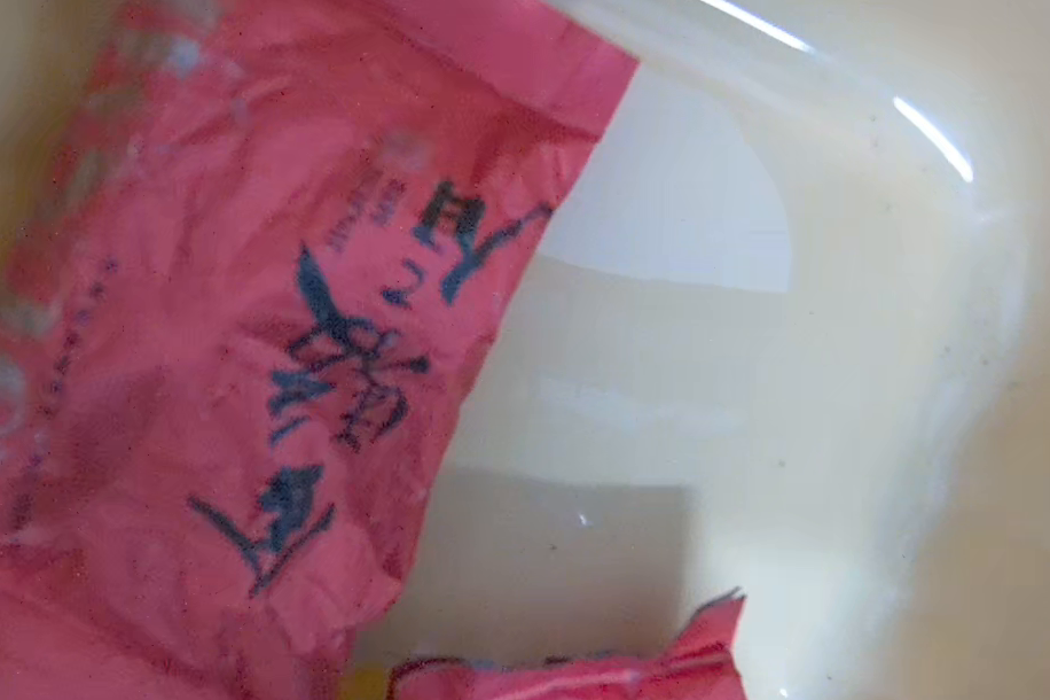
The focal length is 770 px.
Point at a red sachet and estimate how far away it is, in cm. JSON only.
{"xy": [154, 504], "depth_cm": 8.3}
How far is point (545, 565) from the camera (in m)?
0.123
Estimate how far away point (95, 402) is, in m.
0.080
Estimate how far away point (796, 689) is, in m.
0.132
